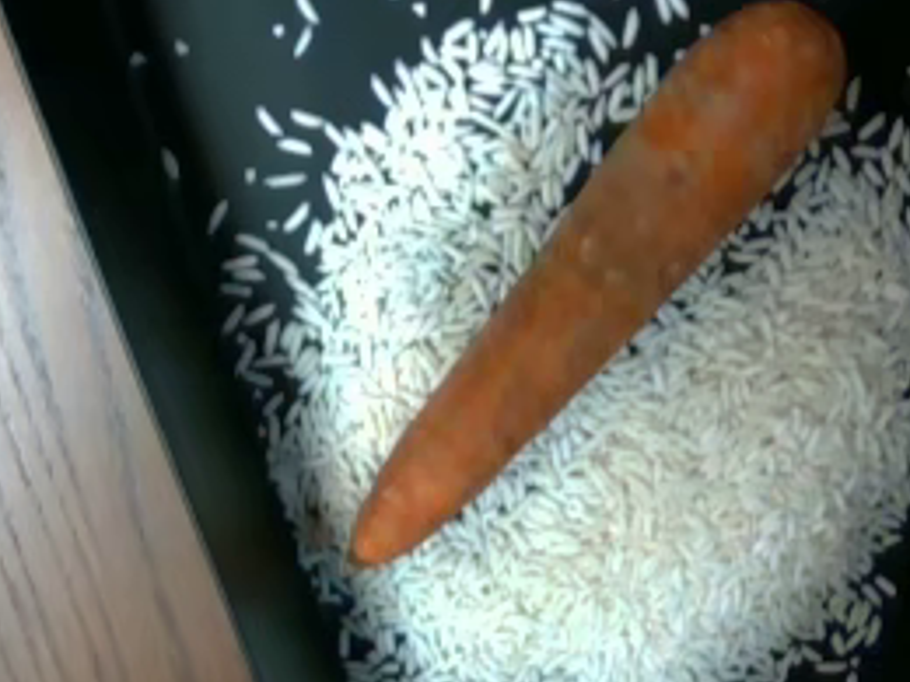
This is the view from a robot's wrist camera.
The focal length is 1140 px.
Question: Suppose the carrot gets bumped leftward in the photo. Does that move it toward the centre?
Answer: yes

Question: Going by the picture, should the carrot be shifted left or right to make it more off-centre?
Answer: right

